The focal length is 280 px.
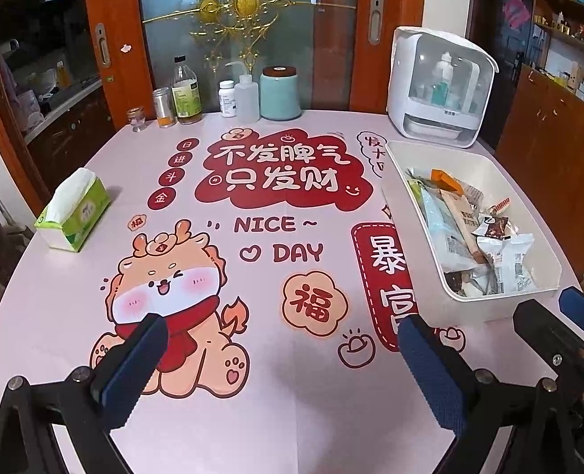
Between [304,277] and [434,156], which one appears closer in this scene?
[304,277]

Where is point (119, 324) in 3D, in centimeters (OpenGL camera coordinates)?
(-22.3, -11.5, -29.3)

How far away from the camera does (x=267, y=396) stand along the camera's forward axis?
252 mm

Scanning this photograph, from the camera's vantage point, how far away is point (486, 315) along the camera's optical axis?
0.279 meters

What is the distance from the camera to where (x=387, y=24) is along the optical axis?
560 mm

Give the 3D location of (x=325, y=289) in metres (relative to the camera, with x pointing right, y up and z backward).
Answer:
(0.043, -0.067, -0.345)

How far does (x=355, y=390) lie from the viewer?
0.845 ft

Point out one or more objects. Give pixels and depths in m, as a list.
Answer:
- pink table mat [281,404]: 0.246 m

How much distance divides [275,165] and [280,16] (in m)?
0.458

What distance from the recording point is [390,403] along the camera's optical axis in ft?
0.801

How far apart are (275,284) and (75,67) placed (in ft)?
6.725

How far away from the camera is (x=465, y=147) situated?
642 millimetres

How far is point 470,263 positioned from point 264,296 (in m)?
0.274

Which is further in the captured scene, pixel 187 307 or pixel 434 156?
pixel 434 156

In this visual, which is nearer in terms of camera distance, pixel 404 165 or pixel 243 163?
pixel 404 165

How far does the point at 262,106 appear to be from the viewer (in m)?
0.665

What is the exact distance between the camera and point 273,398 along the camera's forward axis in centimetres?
25.0

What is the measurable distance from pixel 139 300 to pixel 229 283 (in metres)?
0.128
